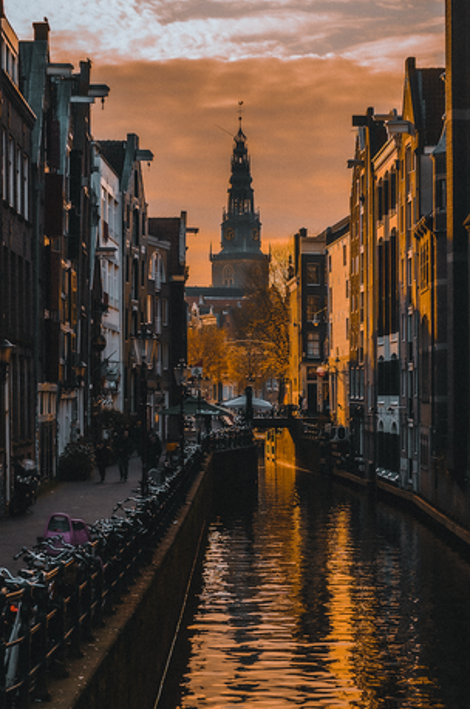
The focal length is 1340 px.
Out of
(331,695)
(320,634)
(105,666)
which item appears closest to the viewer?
(105,666)

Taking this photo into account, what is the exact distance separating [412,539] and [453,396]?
217 inches

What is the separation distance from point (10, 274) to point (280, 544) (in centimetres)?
1286

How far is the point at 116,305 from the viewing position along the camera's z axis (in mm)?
76939

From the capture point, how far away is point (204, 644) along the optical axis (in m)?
26.2

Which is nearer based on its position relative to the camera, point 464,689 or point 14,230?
point 464,689

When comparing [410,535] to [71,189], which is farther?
[71,189]

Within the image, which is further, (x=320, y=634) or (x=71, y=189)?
(x=71, y=189)

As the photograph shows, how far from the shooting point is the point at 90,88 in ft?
207

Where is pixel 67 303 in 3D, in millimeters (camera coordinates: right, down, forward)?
(-6944, -2101, 55785)

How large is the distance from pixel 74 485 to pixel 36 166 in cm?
1106

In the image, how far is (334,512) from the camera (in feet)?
188

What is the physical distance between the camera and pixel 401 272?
65.5 meters

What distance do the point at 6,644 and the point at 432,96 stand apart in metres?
56.7

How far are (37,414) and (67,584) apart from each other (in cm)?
3194

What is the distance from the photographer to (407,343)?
63138mm

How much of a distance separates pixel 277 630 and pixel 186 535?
4.73m

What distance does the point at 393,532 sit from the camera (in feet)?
158

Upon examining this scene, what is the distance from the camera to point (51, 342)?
154ft

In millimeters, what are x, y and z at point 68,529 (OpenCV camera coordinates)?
(-3313, 3484, 26627)

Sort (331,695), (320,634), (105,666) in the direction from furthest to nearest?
1. (320,634)
2. (331,695)
3. (105,666)

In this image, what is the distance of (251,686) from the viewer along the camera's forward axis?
2211cm

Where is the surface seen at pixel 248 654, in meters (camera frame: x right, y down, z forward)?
(0.25, 5.67, 25.08)
